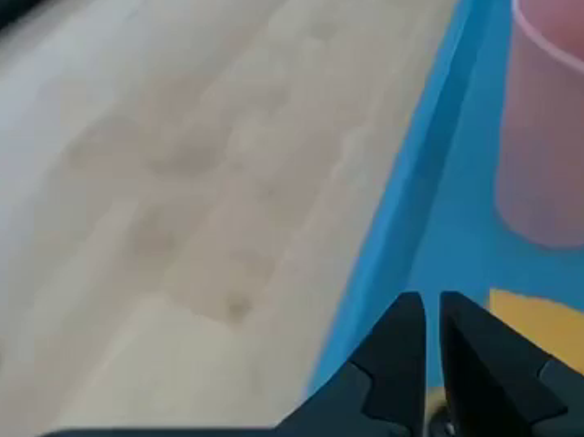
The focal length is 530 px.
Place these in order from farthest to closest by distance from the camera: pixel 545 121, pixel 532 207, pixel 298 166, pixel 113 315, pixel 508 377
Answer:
pixel 298 166 → pixel 113 315 → pixel 532 207 → pixel 545 121 → pixel 508 377

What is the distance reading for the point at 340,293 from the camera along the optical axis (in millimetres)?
230

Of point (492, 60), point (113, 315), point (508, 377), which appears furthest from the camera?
point (492, 60)

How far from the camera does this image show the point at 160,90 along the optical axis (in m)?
0.33

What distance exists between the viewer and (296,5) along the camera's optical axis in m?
0.38

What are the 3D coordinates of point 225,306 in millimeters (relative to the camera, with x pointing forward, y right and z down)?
(234, -27, 38)

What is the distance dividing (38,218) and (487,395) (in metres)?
0.26

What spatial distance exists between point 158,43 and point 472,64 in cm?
20.5

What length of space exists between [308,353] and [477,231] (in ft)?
0.32

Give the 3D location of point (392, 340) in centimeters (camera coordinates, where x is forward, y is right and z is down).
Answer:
(7.9, 1.6, 1.9)

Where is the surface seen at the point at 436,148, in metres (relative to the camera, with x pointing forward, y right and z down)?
(0.267, 0.076, -0.037)

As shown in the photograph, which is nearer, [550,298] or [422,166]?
[550,298]

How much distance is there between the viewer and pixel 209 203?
27.1 cm

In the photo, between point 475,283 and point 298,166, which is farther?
point 298,166

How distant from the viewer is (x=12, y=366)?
0.23m

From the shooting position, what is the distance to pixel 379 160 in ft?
0.91

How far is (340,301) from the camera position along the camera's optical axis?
228mm

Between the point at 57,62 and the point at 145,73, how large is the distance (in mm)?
60

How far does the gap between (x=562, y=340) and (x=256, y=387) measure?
0.12 metres

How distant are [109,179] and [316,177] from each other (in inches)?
4.20

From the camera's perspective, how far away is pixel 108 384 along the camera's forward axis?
0.721 feet

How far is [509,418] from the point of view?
0.06 metres

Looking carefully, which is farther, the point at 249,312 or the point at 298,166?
the point at 298,166
